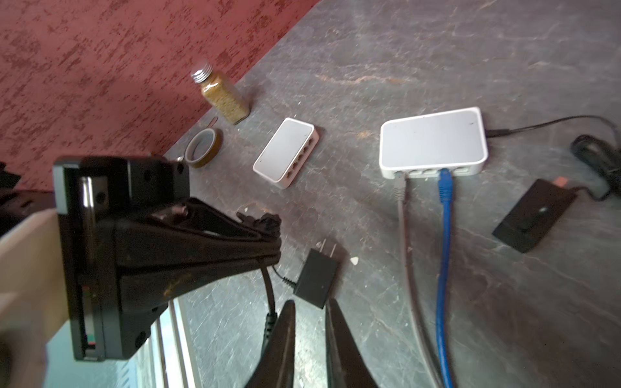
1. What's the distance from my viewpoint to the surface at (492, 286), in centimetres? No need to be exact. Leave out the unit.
19
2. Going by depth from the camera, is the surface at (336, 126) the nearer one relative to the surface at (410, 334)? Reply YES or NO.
NO
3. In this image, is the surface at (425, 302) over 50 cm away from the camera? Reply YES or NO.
NO
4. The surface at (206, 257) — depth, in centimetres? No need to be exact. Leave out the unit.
12
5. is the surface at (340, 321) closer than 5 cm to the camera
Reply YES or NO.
NO
